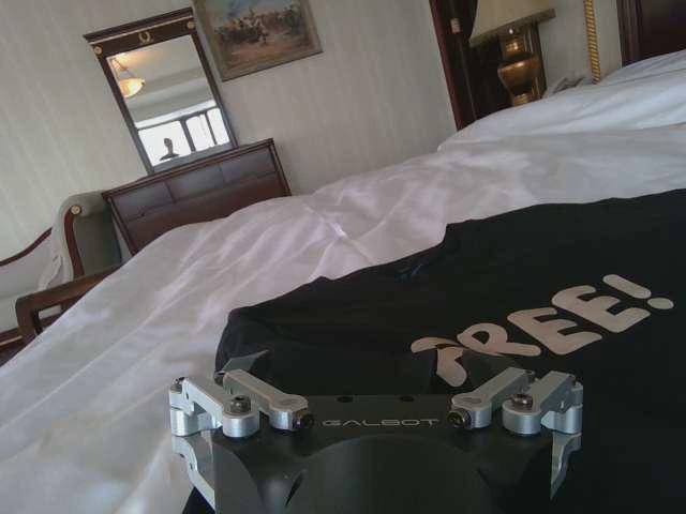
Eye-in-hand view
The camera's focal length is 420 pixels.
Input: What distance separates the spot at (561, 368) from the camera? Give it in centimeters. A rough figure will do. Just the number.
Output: 24
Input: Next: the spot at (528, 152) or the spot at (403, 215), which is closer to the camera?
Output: spot at (403, 215)
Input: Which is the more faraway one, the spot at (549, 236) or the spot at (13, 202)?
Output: spot at (13, 202)
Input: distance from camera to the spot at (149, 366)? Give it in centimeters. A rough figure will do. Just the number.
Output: 39
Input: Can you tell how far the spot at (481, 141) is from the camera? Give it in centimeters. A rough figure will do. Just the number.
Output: 129
